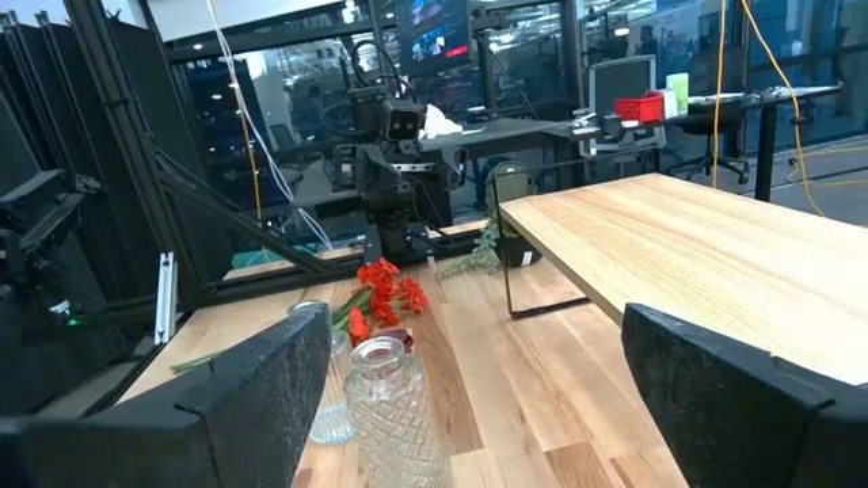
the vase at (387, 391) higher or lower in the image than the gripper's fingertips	lower
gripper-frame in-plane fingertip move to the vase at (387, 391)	left by 46 millimetres; down by 125 millimetres
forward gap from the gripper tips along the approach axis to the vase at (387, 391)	125 millimetres
